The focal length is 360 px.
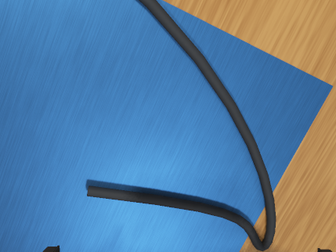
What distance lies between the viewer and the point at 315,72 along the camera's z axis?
0.23 metres

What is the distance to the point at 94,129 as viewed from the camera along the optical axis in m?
0.22

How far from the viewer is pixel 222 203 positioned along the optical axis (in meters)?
0.26

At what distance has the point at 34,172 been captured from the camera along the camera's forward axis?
8.71 inches

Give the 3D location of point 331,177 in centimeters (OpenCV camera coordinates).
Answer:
(12.5, 3.9, 26.7)

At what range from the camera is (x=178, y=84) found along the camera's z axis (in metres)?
0.22

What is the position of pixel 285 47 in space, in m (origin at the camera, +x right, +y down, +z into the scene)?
(0.075, -0.050, 0.224)

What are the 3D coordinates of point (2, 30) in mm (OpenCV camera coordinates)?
(-87, -50, 191)

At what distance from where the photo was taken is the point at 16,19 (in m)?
0.19

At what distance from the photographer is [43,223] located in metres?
0.23

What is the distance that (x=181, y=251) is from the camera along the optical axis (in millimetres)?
263

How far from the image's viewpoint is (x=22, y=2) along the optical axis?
0.19m
